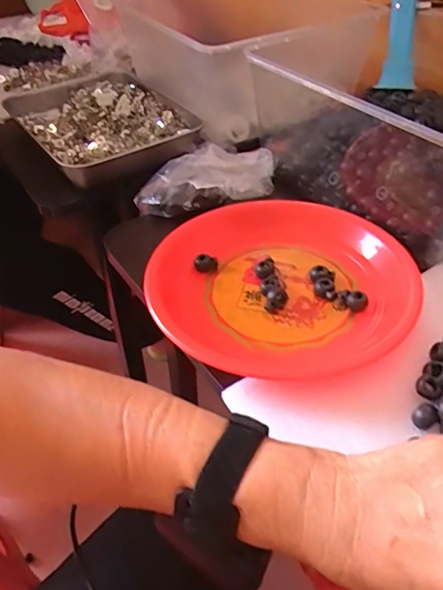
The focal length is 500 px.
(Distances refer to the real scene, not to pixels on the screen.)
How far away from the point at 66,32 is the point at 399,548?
0.885m

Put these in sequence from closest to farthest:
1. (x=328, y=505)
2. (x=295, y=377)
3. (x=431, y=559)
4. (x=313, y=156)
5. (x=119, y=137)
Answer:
(x=431, y=559)
(x=328, y=505)
(x=295, y=377)
(x=313, y=156)
(x=119, y=137)

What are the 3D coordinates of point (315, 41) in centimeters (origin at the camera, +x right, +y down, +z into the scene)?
(12.6, -34.0, 64.2)

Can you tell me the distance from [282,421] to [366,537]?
0.384ft

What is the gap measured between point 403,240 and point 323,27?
342 mm

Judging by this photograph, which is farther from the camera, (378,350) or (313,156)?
(313,156)

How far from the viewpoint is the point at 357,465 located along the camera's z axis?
0.920 feet

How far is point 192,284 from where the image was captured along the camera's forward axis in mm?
457

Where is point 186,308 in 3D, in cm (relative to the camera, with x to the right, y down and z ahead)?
(-3.0, 1.1, 42.6)

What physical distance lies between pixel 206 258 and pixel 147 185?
14.7cm

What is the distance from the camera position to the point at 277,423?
0.364m

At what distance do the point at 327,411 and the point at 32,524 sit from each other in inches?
34.29

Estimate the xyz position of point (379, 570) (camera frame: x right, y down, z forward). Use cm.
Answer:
(7.4, 12.8, 24.8)

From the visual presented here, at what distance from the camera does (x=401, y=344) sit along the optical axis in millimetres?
375

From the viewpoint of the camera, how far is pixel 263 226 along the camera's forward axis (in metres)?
0.501

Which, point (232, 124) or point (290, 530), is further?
point (232, 124)

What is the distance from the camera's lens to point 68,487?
295 mm

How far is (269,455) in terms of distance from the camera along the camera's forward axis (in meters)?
0.280

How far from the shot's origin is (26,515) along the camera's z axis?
101.5 cm

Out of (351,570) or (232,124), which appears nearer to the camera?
(351,570)

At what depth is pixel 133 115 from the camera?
67.8cm

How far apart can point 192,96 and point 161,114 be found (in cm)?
7.5

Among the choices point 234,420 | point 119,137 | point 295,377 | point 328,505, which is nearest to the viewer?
point 328,505
